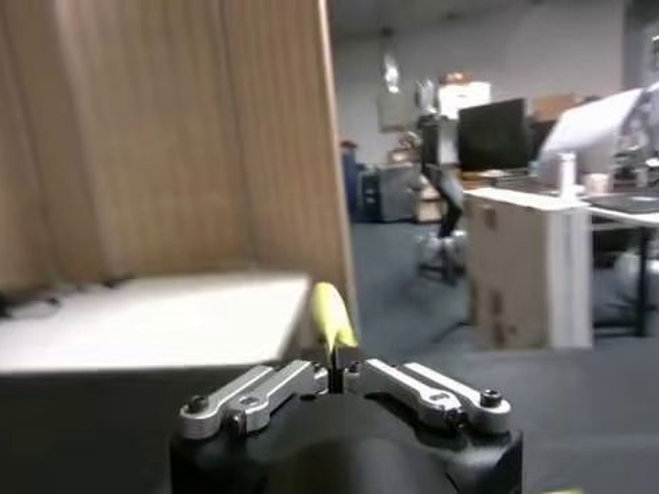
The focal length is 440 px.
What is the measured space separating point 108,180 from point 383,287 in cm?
253.5

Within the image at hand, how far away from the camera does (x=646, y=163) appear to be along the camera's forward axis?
255.6 cm

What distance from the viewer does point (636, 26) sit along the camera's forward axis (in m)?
6.635

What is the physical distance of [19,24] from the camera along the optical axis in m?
1.620

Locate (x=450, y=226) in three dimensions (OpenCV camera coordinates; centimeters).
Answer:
(105.7, -18.2, 392.4)

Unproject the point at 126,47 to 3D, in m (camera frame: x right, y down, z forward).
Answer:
(-0.627, -0.614, 1.332)

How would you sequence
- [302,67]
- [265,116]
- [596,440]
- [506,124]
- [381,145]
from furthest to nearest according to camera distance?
[381,145] > [506,124] > [265,116] > [302,67] > [596,440]

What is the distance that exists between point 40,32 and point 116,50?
54.3 cm

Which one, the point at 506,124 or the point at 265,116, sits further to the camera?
the point at 506,124

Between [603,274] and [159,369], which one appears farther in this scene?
[603,274]

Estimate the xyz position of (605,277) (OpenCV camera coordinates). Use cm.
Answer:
(203.1, 22.3, 329.8)

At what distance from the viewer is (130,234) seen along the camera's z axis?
1.441m

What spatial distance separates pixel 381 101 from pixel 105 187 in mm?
6155

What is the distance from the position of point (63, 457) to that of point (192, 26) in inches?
49.64

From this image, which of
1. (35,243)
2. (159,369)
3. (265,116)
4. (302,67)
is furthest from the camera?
(35,243)

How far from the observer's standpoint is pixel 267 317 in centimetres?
90.0

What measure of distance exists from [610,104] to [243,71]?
2062mm

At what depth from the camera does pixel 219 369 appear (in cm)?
65.8

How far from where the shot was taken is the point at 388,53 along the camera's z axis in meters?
6.842

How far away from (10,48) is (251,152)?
1.127 metres

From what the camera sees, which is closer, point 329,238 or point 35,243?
point 329,238

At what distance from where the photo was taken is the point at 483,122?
7.174 ft

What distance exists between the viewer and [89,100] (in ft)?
4.433
